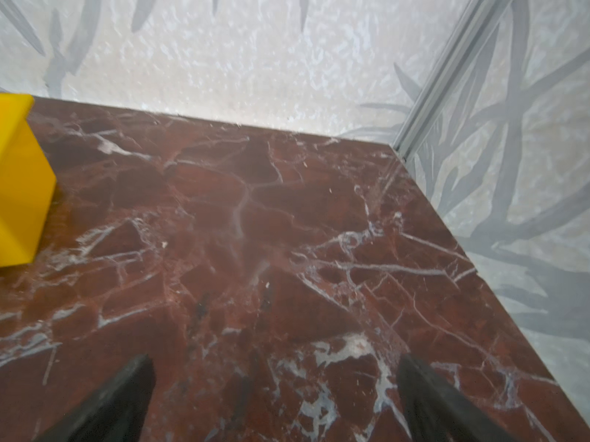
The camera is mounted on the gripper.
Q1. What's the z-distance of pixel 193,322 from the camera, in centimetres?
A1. ~18.7 centimeters

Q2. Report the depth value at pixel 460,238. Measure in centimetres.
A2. ~42.1 centimeters

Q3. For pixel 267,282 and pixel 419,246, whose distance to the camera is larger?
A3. Pixel 419,246

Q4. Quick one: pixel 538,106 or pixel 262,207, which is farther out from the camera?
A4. Pixel 538,106

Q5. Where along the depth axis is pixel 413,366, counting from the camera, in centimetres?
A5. ~8.8 centimeters

